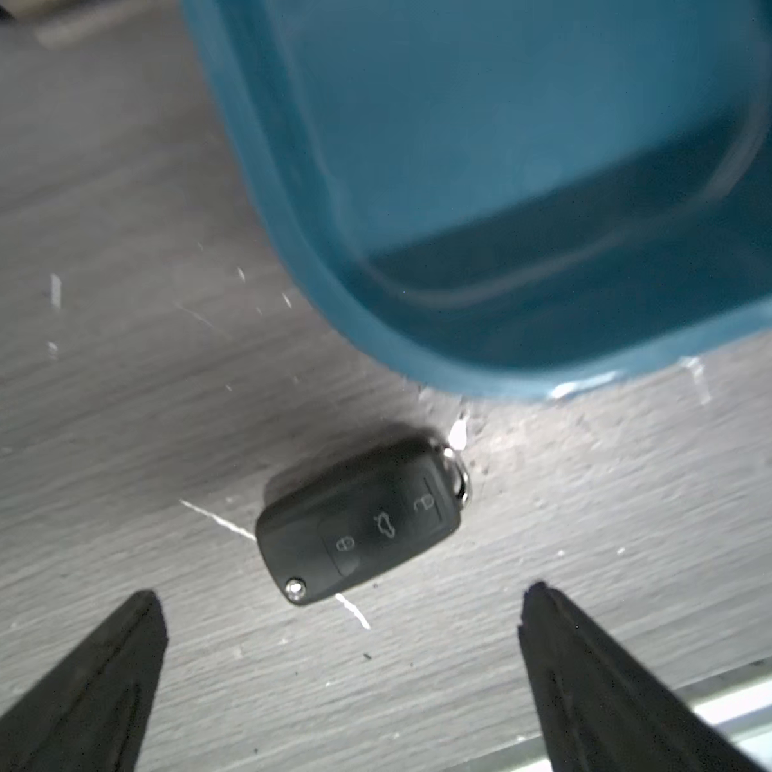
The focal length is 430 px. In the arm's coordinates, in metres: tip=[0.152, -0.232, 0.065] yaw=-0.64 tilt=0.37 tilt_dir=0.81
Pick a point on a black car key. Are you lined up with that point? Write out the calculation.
Black car key: at (385, 505)
Where the gripper would land: (330, 537)
Offset right in the picture ≈ 0.016 m
Offset up in the picture ≈ 0.008 m
Picture right, in the arm's axes = (cos(yaw), sin(yaw)) = (cos(-0.64), sin(-0.64)) = (0.802, -0.597)
Picture up, in the arm's axes = (-sin(yaw), cos(yaw)) = (0.597, 0.802)
Move = offset right · picture right + offset up · picture up = 0.016 · (0.802, -0.597) + 0.008 · (0.597, 0.802) = (0.018, -0.003) m
New position = tip + move = (0.152, -0.232) + (0.018, -0.003) = (0.170, -0.235) m
Distance to move = √(0.018² + (-0.003)²) = 0.018 m
Lined up (within 0.02 m)? 0.018 < 0.02, so yes
